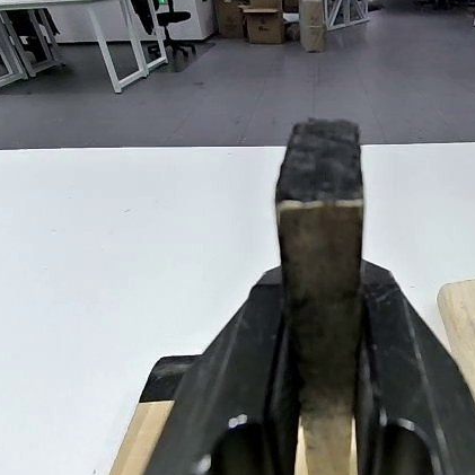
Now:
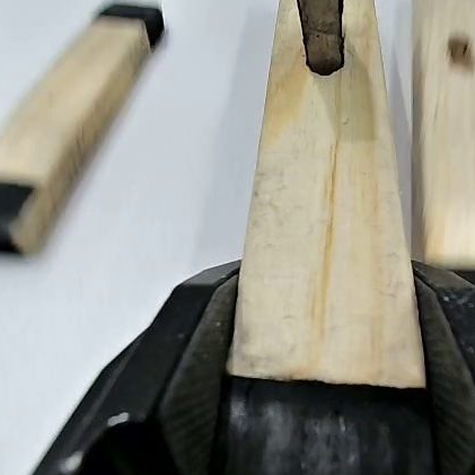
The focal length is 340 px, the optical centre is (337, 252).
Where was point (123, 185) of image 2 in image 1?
out of view
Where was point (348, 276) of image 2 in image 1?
out of view
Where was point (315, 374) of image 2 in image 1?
out of view
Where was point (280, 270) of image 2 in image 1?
out of view
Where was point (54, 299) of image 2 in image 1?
out of view
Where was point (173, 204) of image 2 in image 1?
out of view
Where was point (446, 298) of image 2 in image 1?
on the gripper
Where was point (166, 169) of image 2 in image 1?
out of view
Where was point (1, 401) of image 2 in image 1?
out of view
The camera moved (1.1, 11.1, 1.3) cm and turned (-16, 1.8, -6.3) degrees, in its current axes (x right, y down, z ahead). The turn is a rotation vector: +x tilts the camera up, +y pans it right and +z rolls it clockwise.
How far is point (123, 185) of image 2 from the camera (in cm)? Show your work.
Match in image 1: out of view, so can't triangulate
Depth by eye ≈ 12.4 cm
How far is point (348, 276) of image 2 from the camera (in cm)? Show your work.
Match in image 1: out of view, so can't triangulate
Depth by eye ≈ 7.9 cm
